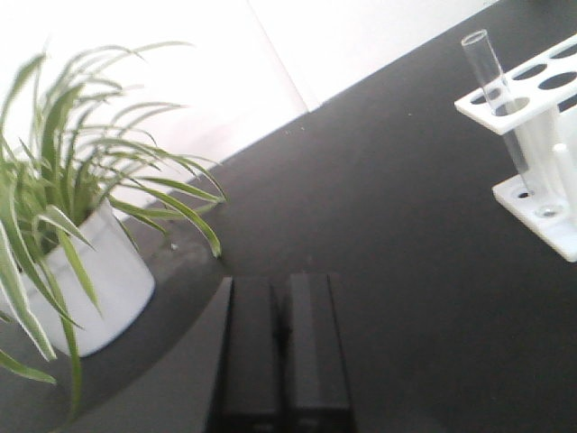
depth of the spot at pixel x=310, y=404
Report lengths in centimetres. 7.6 centimetres or so.
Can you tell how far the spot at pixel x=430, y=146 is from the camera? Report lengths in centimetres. Somewhere near 51.0 centimetres.
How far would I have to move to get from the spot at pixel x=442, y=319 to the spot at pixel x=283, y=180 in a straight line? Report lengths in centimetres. approx 37.8 centimetres
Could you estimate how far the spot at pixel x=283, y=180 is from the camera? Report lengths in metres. It's about 0.654 metres away.
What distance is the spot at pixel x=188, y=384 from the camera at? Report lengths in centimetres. Roughly 7.5 centimetres from the viewpoint.
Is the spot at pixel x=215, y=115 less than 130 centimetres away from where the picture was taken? yes
